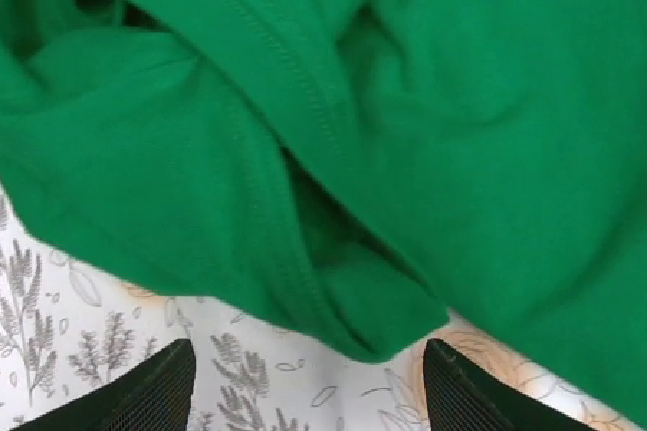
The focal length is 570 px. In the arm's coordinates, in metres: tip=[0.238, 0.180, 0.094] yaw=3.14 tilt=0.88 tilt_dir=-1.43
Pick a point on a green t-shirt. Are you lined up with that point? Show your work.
Green t-shirt: pixel (351, 135)
Spot straight below the gripper: (325, 338)
Offset right in the image: about 0.007 m
Offset up in the image: about 0.067 m
Image right, in the arm's axes = (cos(yaw), sin(yaw)) = (cos(3.14), sin(3.14)) = (-1.000, 0.002)
Image up, in the arm's axes = (-sin(yaw), cos(yaw)) = (-0.002, -1.000)
Move = offset right * image right + offset up * image up = 0.007 * (-1.000, 0.002) + 0.067 * (-0.002, -1.000) = (-0.007, -0.067) m
Target = tip + move = (0.238, 0.180) + (-0.007, -0.067) = (0.231, 0.113) m
Length of the move = sqrt((-0.007)^2 + (-0.067)^2) = 0.067 m
Lined up (within 0.02 m)? 0.067 >= 0.02, so no
